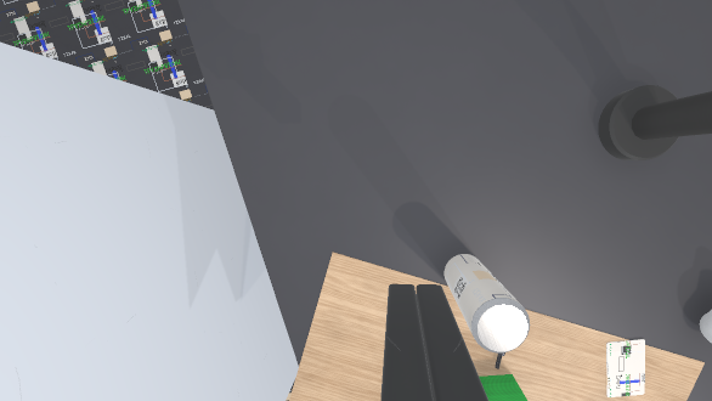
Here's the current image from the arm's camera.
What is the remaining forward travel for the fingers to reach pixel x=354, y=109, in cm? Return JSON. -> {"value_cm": 22.6}
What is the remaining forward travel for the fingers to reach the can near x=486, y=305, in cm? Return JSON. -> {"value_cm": 10.3}
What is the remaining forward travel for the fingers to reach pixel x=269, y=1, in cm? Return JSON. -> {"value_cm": 21.9}
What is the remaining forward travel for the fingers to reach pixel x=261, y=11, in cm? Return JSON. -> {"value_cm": 21.9}
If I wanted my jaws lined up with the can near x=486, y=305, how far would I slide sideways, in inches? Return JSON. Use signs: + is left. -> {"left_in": -2.8}
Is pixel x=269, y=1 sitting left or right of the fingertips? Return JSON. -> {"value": "left"}
